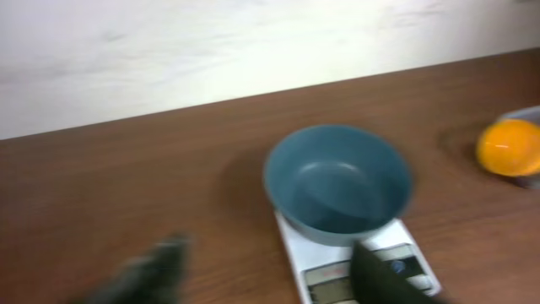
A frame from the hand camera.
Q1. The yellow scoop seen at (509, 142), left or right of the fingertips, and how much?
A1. Right 11.0 inches.

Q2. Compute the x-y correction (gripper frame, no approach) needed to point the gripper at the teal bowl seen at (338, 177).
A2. Right 3.9 inches and down 5.4 inches.

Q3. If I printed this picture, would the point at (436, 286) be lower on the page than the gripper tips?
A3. Yes.

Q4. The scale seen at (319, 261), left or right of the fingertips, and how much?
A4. Right 2.4 inches.

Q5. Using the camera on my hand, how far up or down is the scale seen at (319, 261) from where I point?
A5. Down 7.6 inches.

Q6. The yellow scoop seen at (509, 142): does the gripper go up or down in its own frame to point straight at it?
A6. Down.

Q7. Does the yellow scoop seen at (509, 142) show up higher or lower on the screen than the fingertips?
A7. Higher.

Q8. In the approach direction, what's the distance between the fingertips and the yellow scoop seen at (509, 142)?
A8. Approximately 8.6 inches.

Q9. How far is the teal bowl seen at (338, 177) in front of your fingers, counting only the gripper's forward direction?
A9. Approximately 10.7 inches.

